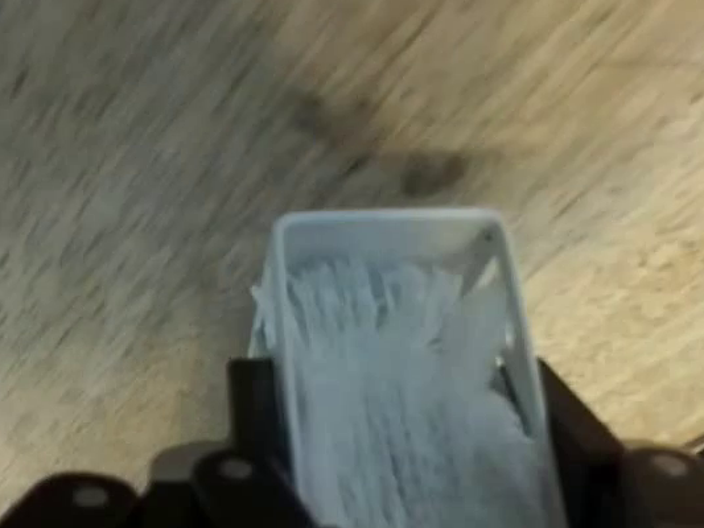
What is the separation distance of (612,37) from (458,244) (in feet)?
0.143

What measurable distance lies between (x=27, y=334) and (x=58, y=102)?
0.221 ft

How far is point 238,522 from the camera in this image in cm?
11.1

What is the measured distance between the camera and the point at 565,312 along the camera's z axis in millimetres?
249

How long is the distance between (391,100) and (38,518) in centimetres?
9.8

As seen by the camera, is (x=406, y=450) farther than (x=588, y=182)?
No

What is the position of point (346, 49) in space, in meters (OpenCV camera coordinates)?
(-0.001, -0.035, 0.162)

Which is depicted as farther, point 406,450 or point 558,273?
point 558,273

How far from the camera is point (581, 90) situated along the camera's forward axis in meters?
0.184

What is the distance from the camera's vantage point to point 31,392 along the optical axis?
0.220 m

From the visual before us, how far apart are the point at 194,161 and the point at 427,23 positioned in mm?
47

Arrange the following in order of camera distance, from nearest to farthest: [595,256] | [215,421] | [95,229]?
[95,229]
[595,256]
[215,421]

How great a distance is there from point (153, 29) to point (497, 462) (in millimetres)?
87

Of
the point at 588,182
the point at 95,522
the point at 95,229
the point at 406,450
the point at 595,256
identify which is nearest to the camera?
the point at 95,522

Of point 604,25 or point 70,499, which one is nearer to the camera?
point 70,499

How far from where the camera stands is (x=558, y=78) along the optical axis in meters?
0.180

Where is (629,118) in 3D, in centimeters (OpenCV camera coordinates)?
(5.2, -2.8, 19.5)

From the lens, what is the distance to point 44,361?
0.211 m

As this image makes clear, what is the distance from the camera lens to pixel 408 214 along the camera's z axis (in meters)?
0.173

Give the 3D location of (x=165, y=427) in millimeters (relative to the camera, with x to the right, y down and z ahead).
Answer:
(-49, 43, 249)

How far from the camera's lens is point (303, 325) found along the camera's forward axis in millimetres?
169

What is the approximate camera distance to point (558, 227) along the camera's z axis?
21.8 cm

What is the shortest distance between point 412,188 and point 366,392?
0.049 meters
